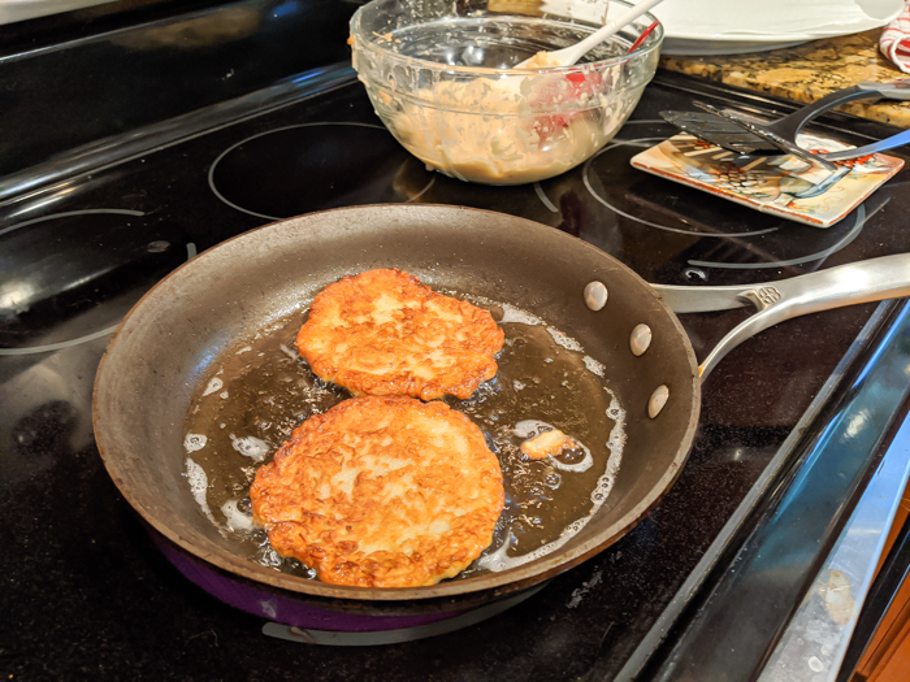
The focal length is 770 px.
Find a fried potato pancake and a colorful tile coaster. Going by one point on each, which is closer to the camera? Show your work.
Fried potato pancake: pixel (382, 492), depth ~ 31.3 cm
Colorful tile coaster: pixel (770, 178), depth ~ 51.3 cm
Comparison: 31.3 < 51.3
Closer to the camera: fried potato pancake
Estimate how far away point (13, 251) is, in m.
0.448
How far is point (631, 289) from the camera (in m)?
0.373
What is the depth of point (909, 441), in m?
0.360
